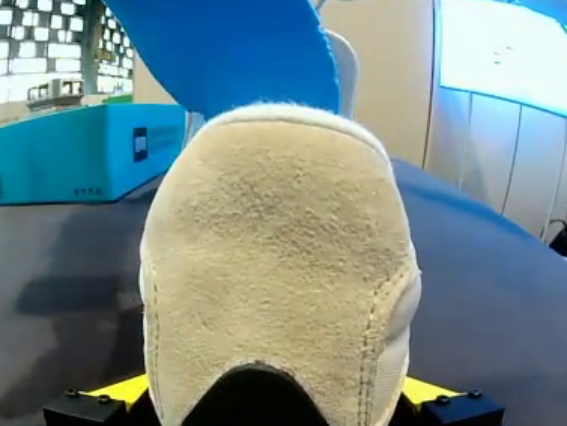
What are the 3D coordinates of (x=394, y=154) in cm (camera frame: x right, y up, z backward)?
(77.6, 42.6, -211.9)

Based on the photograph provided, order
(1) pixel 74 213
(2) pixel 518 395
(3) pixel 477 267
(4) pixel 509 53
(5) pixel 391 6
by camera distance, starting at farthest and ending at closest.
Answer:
(5) pixel 391 6, (4) pixel 509 53, (1) pixel 74 213, (3) pixel 477 267, (2) pixel 518 395

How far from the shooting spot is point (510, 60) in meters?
1.378

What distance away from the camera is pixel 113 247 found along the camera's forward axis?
27.1cm

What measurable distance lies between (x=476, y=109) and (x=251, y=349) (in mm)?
2498

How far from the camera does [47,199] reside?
1.315 feet

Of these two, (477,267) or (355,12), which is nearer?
(477,267)

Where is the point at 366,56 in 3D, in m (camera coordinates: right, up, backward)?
(0.572, 1.108, -1.986)

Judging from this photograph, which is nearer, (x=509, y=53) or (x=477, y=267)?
(x=477, y=267)

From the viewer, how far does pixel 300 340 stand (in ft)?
0.217

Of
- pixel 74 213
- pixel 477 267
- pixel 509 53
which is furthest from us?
pixel 509 53

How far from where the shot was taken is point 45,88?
2.911 m

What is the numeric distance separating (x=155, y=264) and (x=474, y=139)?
8.198 feet

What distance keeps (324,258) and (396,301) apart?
0.069 feet

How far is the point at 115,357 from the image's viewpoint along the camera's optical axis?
0.141 m

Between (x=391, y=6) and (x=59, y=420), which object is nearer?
(x=59, y=420)

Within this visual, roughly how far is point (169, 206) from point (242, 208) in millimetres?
18

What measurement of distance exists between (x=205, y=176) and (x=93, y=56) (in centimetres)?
625.9

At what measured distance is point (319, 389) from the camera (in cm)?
6.5

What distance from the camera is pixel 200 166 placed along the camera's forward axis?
6.7 cm

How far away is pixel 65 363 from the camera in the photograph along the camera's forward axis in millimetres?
129

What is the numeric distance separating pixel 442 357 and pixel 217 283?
0.506 ft

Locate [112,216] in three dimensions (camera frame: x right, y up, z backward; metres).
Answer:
(-0.212, 0.002, -0.355)
